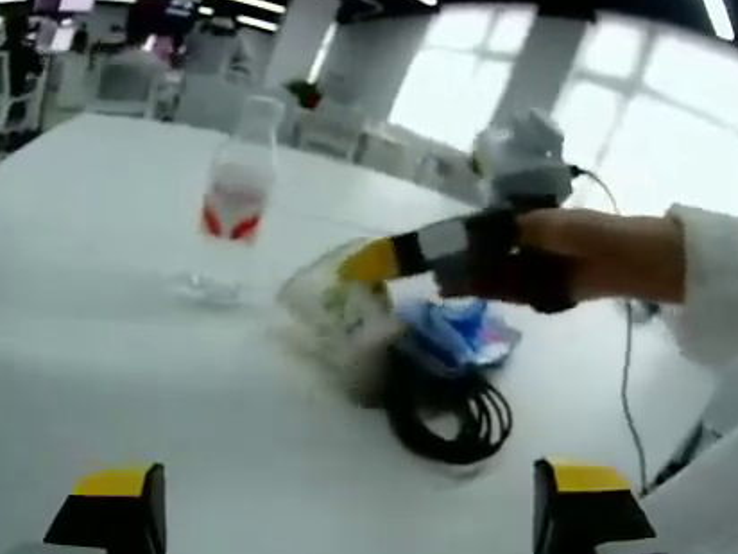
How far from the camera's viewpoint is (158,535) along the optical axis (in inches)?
2.77

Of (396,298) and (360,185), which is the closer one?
(396,298)

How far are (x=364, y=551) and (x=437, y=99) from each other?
4287 millimetres

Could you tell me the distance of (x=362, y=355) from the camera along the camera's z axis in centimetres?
28.5

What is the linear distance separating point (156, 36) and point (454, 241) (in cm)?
344.3

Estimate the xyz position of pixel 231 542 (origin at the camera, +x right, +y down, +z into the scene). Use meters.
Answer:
(-0.067, 0.133, 0.148)

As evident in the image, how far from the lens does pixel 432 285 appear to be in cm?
55.4

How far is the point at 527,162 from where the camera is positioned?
245 millimetres

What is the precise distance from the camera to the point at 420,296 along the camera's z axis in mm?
501

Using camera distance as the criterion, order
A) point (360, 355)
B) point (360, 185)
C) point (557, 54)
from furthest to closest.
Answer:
1. point (557, 54)
2. point (360, 185)
3. point (360, 355)

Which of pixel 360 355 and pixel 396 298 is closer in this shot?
pixel 360 355

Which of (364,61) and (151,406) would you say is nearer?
(151,406)

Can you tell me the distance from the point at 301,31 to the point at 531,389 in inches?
230.79

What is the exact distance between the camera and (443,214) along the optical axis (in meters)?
1.089

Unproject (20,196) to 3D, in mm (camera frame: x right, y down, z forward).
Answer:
(-440, -116, 325)

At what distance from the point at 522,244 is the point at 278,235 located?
339mm

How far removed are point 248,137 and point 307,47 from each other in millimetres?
5706

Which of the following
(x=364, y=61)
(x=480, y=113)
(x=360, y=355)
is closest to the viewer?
(x=360, y=355)

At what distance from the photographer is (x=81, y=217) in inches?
13.54

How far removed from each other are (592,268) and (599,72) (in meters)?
3.100

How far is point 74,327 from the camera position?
8.56 inches

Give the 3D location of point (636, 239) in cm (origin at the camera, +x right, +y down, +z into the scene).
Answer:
(17.5, -2.8, 20.3)

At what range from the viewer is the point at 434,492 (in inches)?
9.00
